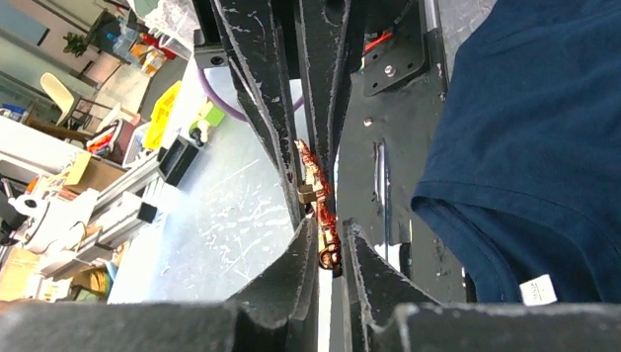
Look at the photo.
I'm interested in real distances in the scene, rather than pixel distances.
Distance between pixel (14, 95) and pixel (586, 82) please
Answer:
558.9 centimeters
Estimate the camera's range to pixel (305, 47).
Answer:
14.5 centimeters
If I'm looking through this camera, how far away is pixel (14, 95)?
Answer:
469.3 centimeters
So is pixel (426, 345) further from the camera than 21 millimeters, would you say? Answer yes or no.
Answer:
yes
